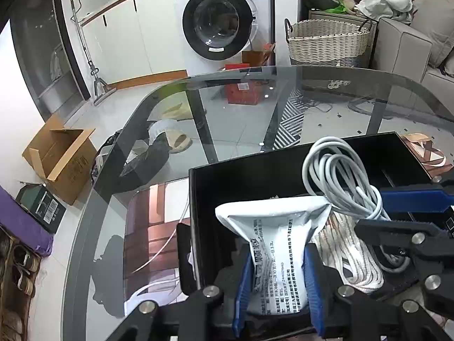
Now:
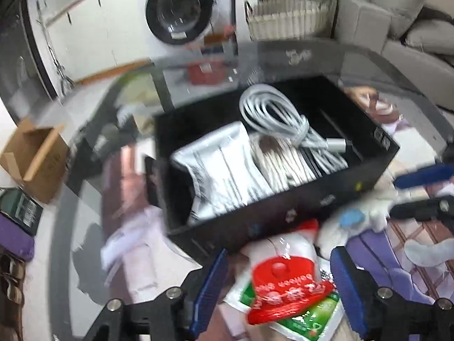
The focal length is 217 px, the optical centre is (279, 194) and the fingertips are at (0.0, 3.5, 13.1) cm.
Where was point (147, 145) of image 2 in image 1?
[181, 194]
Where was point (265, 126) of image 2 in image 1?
[333, 199]
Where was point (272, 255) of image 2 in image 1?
out of view
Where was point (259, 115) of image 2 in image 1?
[327, 185]
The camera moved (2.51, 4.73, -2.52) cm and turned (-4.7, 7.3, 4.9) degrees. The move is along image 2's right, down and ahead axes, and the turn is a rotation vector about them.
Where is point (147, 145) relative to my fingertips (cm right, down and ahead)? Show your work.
Match in image 1: (181, 194)
Lens distortion: too large to triangulate
Depth by eye ≈ 23.3 cm
Right of the camera ≈ -16.7 cm
Down from the camera ≈ -6.2 cm
Offset = (right, down, depth) - fingertips = (-16.7, -6.2, 23.3) - (0.0, 3.5, 13.1) = (-16.7, -9.7, 10.2) cm
Between the fingers? no
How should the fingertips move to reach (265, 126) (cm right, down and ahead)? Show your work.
Match in image 1: (333, 199)
Lens distortion: small
Corrected for the turn = (333, 199) rotated by (4.7, -7.3, -4.9) degrees = (304, 178)
Parallax in y = 178 - 126 = 52 px
Pixels from centre = 178 - 194 = -16 px
Depth = (focal length · move down - pixels from centre · move ahead) / parallax = (217 · 4.73 - (-16) · (-2.52)) / 52 = (1026.41 - 40.32) / 52 = 986.09 / 52 = 19.0 cm
Right of the camera ≈ -1.2 cm
Down from the camera ≈ -6.2 cm
Offset = (right, down, depth) - fingertips = (-1.2, -6.2, 19.0) - (0.0, 3.5, 13.1) = (-1.2, -9.7, 5.9) cm
Between the fingers? no
